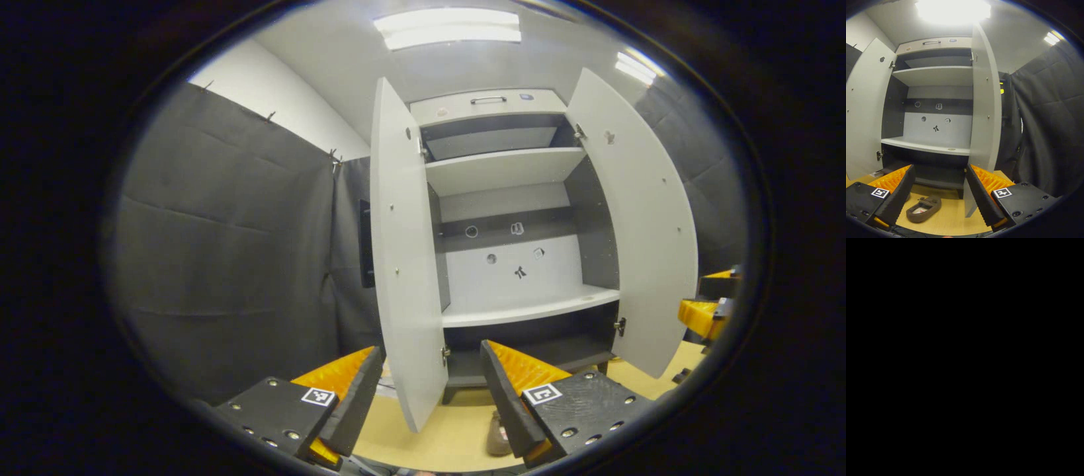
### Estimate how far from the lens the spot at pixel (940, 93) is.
About 76.4cm.

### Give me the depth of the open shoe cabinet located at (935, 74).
About 57.4cm.

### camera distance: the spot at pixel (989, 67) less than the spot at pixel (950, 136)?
Yes.

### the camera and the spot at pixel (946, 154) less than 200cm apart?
Yes.

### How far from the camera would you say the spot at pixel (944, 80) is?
About 66.6cm.

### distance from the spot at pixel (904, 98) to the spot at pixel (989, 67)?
About 70.9cm.

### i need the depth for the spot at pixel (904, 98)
About 69.8cm.

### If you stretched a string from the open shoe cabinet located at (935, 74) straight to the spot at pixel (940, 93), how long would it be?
About 21.2cm.

